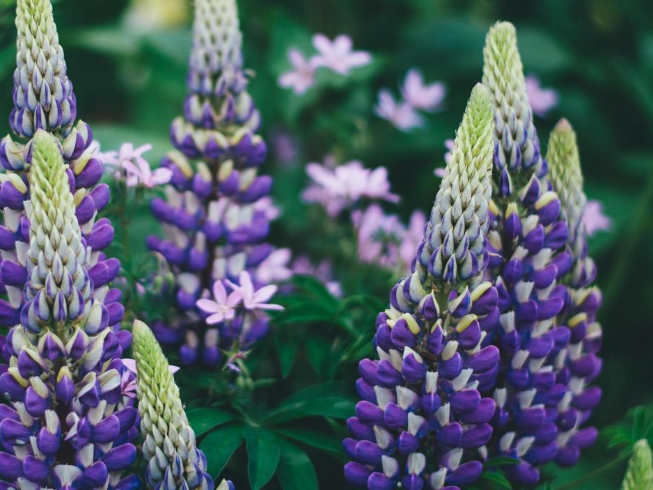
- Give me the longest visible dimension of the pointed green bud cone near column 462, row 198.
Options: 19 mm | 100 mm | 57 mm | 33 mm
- 100 mm
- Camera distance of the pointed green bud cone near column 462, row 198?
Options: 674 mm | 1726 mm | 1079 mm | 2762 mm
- 674 mm
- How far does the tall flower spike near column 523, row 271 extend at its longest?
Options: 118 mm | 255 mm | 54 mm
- 255 mm
